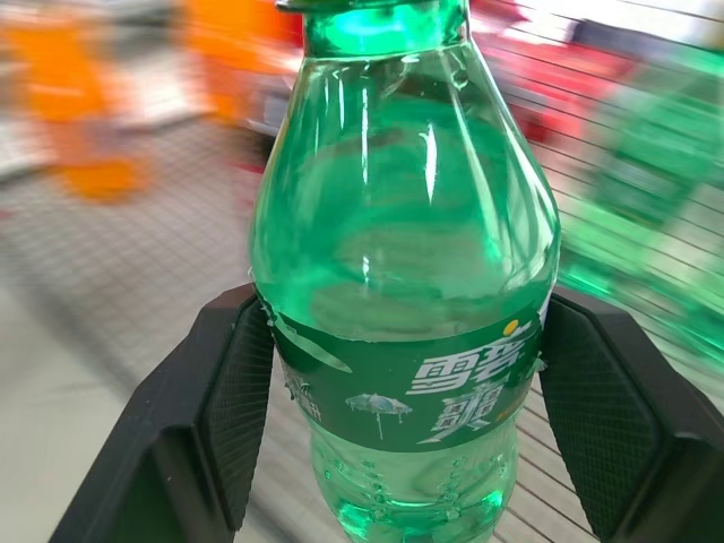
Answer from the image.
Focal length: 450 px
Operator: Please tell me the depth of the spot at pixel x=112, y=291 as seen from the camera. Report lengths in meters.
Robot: 0.270 m
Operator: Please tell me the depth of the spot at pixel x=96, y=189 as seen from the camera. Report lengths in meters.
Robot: 0.311 m
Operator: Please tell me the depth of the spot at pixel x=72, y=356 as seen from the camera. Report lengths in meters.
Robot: 0.232 m
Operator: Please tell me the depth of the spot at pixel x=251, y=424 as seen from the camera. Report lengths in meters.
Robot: 0.077 m
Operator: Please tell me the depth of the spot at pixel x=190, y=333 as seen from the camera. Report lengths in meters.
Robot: 0.075 m
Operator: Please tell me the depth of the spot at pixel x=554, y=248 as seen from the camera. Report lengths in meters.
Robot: 0.075 m
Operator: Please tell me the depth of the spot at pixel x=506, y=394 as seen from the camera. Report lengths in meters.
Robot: 0.080 m
